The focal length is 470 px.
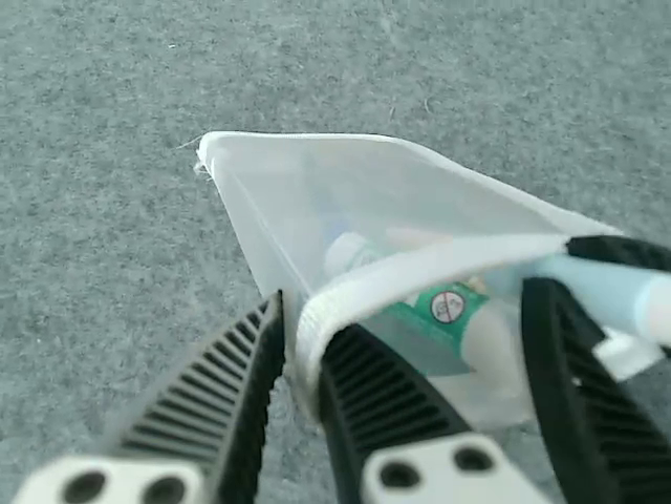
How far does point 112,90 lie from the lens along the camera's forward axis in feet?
0.994

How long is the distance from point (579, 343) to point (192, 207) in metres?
0.227

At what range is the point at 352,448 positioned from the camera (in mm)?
83

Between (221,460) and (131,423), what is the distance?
0.70 inches

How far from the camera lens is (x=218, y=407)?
0.090m

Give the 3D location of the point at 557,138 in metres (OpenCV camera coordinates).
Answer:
(0.140, -0.073, 0.298)

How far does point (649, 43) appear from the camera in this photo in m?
0.321

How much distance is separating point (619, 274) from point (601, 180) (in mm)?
198

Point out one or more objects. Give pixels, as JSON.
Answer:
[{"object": "clear pouch", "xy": [346, 201]}]

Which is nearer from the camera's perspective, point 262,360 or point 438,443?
point 438,443

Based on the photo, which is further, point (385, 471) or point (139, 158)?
point (139, 158)

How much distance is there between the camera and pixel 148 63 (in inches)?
12.17

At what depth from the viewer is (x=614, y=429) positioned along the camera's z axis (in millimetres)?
96

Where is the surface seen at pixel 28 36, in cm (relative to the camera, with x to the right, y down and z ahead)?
(-20.5, -14.6, 31.5)

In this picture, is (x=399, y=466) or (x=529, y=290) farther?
(x=529, y=290)

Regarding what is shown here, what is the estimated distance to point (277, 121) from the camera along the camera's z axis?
11.72 inches

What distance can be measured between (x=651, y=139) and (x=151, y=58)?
1.065ft

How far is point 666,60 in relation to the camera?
0.317m
